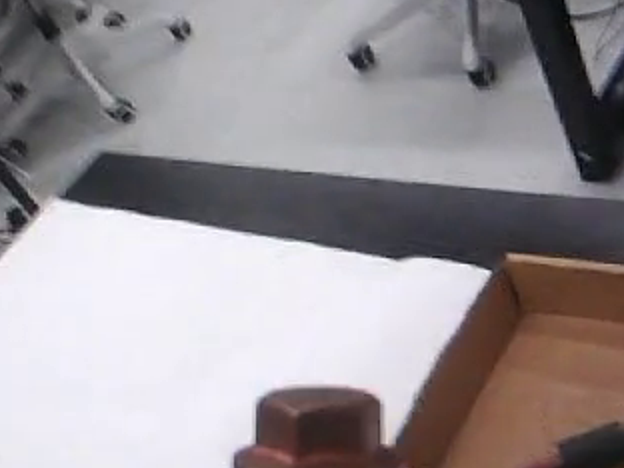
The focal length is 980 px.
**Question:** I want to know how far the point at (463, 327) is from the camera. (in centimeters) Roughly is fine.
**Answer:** 55

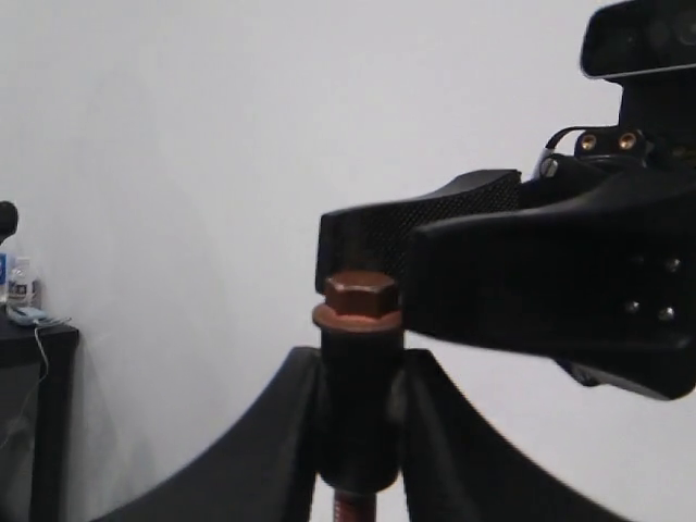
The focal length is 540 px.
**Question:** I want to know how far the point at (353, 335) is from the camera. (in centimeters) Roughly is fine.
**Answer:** 10

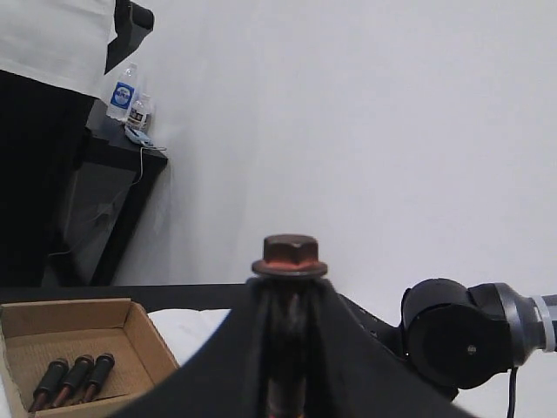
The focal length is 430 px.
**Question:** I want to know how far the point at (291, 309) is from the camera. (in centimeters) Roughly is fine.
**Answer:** 10

